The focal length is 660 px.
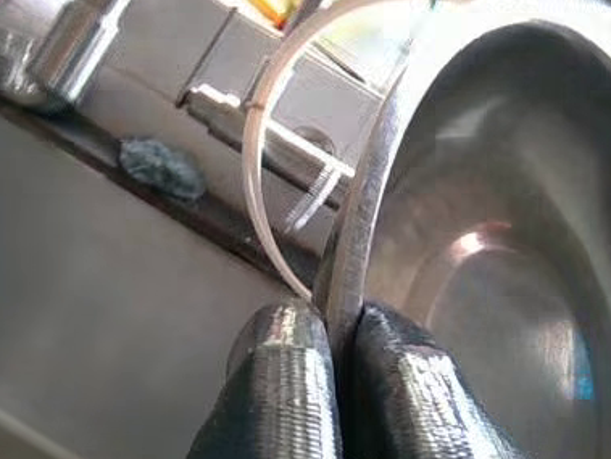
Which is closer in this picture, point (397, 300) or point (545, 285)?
point (397, 300)

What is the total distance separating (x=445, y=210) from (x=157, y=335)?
1.109 ft

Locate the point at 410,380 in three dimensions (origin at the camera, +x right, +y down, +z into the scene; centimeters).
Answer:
(1.2, 1.7, 7.2)

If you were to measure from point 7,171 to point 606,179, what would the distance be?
1.302 feet

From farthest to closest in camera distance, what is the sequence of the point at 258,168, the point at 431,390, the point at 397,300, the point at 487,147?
the point at 258,168, the point at 487,147, the point at 397,300, the point at 431,390

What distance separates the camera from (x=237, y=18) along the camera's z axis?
46.3 centimetres

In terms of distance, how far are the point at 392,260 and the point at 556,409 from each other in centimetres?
8.4

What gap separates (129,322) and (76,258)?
6.1 cm

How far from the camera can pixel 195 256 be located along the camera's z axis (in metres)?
0.451

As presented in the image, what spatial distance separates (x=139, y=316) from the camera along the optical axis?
1.527 ft

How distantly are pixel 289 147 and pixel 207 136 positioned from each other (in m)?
0.072

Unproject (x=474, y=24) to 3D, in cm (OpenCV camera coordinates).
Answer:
(3.4, -4.1, 13.2)

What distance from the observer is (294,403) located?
6.6 cm

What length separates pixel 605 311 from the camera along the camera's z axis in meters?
0.211

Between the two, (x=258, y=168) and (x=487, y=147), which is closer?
(x=487, y=147)

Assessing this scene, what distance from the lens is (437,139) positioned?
16.5cm

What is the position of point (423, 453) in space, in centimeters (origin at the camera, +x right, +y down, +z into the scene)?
(1.2, 2.3, 6.3)

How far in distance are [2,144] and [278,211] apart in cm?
20.2

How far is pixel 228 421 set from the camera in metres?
0.066

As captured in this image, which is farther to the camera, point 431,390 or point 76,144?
point 76,144

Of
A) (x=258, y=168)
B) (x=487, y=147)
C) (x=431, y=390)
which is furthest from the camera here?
(x=258, y=168)

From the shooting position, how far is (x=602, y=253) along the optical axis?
209mm

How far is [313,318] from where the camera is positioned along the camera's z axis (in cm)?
8.6
